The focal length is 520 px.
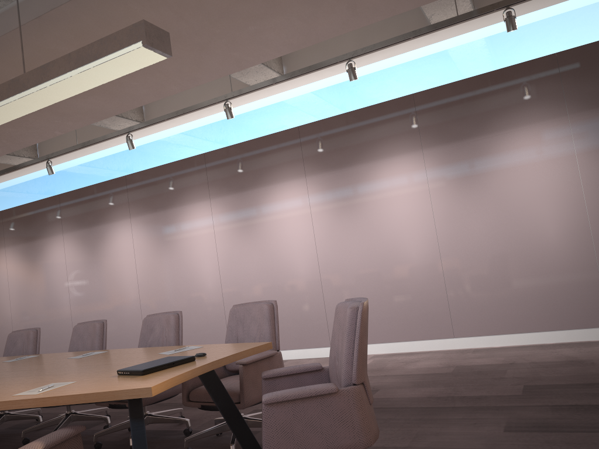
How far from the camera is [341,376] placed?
2.57 metres

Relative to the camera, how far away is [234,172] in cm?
733

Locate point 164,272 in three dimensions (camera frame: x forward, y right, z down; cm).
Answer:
(785, -204, 73)

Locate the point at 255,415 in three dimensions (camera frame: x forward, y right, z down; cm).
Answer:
(373, -32, 138)

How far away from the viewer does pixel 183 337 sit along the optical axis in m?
7.67

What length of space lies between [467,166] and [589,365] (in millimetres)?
2470

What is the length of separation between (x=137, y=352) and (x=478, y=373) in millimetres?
2978

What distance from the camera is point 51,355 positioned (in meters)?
4.16

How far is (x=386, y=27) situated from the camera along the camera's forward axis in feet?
20.9

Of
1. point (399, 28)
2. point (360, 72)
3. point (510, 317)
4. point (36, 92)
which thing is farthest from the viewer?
point (360, 72)

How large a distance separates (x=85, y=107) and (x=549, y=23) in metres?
5.16

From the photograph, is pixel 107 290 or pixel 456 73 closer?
pixel 456 73

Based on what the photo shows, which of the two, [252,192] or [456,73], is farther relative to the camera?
[252,192]

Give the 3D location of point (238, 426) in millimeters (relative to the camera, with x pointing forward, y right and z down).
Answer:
(2934, -346, 1143)

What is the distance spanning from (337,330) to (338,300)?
12.8 ft

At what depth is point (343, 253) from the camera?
657 centimetres

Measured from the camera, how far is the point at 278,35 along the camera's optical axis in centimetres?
433

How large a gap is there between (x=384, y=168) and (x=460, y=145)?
93 cm

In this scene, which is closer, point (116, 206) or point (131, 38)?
point (131, 38)

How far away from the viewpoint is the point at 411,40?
20.5 feet

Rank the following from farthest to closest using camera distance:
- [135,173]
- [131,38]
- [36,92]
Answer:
[135,173] > [36,92] > [131,38]

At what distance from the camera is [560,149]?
5.49 m

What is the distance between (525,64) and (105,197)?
6.41 meters
